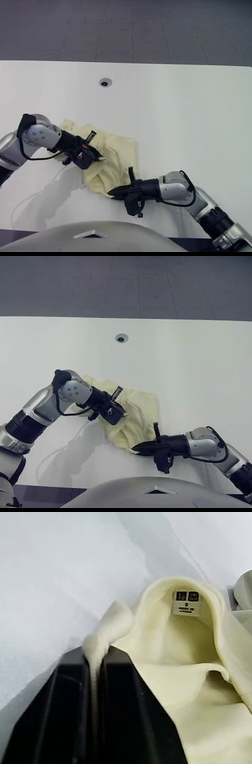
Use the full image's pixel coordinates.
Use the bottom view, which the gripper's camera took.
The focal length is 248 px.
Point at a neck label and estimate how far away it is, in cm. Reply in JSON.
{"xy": [187, 602], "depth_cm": 12.7}
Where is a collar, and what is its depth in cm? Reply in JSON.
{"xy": [161, 616], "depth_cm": 12.6}
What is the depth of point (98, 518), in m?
0.183
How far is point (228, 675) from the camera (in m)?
0.122
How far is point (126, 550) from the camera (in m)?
0.183
